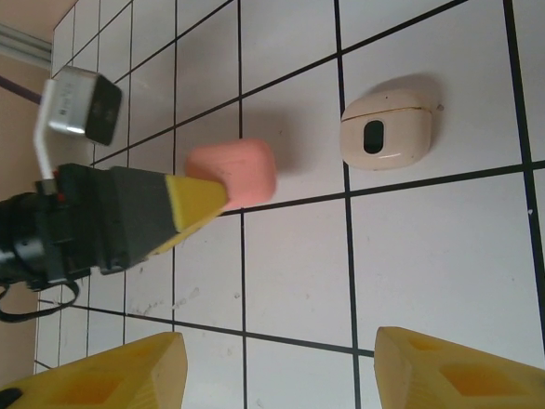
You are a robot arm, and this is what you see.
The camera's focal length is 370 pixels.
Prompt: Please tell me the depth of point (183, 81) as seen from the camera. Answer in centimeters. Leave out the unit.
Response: 38.6

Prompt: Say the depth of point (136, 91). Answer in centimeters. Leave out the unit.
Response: 45.3

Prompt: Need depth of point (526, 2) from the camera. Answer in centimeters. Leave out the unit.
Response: 18.7

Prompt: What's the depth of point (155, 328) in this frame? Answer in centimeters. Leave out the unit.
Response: 37.8

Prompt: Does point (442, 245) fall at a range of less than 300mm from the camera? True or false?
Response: True.

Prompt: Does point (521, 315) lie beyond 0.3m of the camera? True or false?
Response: False.

